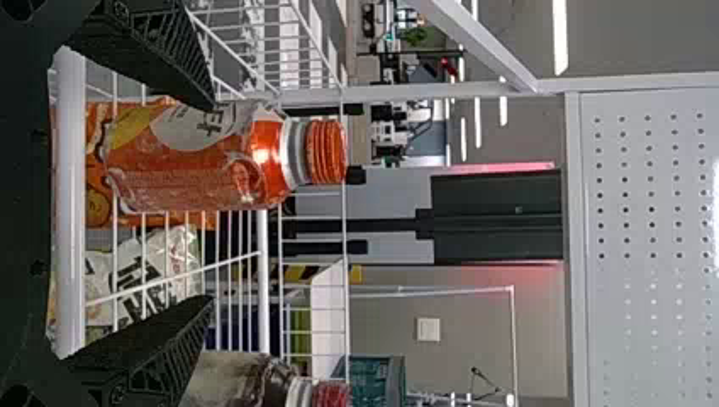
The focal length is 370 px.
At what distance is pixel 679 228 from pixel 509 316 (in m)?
1.684

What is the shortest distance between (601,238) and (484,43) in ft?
0.815

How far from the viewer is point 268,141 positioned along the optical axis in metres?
0.194

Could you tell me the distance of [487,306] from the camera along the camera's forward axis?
191.3 centimetres

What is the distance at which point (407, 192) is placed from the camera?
2.030 metres

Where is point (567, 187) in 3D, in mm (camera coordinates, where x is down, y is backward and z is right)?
(-16, -390, 222)

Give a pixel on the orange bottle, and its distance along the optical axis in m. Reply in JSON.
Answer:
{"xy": [204, 161], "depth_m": 0.191}

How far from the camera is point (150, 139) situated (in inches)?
7.65

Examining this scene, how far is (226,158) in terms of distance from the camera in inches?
7.49

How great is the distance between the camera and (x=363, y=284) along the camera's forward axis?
6.724 feet

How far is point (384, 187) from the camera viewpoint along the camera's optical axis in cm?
205.5

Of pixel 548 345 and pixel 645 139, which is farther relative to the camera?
pixel 548 345

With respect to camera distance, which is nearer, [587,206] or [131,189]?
[131,189]

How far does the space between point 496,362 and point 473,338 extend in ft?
0.523

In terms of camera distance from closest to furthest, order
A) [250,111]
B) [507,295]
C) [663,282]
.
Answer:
[250,111] → [663,282] → [507,295]

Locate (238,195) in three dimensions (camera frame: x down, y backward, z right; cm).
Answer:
(-0.3, -20.3, -6.7)

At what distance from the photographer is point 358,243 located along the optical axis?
1615 millimetres

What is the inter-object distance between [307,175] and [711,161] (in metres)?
0.424
